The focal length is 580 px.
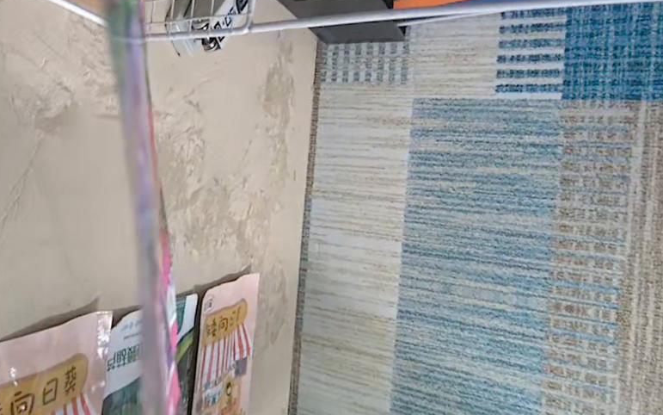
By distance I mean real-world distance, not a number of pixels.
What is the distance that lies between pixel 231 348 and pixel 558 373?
359 millimetres

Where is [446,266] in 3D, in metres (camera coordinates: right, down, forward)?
(0.117, 0.059, 0.711)

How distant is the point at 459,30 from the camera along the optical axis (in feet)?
2.312

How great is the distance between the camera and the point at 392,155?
724 millimetres

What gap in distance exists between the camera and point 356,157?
0.736 metres

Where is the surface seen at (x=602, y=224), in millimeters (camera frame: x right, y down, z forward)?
(254, 12, 670)

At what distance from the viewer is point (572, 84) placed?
67.4cm

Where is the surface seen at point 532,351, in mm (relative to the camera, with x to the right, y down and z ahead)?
(195, 138, 689)

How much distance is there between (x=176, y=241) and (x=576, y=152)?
1.477ft

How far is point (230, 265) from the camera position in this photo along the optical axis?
1.611ft

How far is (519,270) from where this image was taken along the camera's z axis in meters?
0.691

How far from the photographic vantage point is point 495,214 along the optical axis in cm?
69.6

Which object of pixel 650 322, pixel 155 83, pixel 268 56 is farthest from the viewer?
pixel 650 322

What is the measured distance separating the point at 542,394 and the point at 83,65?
58.1cm

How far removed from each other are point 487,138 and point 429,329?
0.210 m

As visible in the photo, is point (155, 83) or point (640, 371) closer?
point (155, 83)

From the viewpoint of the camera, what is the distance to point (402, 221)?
2.370 ft

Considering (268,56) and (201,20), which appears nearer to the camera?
(201,20)

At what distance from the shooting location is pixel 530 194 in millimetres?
687

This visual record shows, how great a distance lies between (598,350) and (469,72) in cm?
29.4

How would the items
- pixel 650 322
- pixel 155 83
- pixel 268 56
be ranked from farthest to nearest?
pixel 650 322, pixel 268 56, pixel 155 83

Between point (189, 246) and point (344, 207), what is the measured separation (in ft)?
1.128
